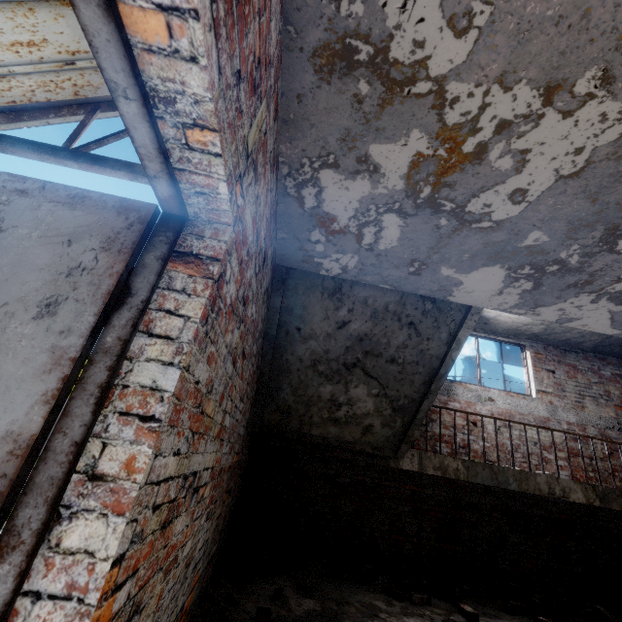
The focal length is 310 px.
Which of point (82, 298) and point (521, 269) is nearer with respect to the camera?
point (82, 298)

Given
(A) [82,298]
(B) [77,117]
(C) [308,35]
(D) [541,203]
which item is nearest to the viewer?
(A) [82,298]

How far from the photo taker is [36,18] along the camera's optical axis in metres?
1.49

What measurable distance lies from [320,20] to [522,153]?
137cm

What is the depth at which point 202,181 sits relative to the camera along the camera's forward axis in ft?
3.91

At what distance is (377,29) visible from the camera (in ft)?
4.88

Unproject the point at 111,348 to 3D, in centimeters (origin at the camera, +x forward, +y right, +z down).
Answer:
(108, -69, 13)

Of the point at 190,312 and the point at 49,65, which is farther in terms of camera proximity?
the point at 49,65

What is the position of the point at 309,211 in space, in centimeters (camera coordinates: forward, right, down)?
(264, -1, -84)

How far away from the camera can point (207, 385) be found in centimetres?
153

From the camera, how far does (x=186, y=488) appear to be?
1526 mm

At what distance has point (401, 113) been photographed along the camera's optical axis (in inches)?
71.1

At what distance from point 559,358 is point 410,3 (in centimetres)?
921

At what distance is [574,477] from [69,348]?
9.38 metres

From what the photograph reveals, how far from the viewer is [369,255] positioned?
9.93ft

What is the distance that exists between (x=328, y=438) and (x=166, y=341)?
4.21 metres

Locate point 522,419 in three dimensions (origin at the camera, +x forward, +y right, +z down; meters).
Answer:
(7.17, 4.87, 2.50)

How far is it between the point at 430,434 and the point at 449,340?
385 cm

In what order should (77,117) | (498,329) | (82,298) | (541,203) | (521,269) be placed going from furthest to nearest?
(498,329), (521,269), (541,203), (77,117), (82,298)

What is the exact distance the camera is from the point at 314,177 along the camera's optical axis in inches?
91.1

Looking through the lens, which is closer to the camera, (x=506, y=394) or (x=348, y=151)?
(x=348, y=151)

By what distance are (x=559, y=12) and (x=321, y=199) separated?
1.57 m

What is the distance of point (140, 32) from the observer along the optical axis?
78cm
